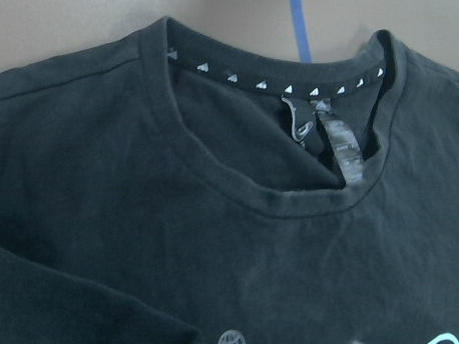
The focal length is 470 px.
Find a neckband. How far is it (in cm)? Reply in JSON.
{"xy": [166, 36], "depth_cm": 27.1}
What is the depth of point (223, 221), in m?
0.259
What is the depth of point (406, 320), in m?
0.290
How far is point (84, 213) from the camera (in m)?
0.234
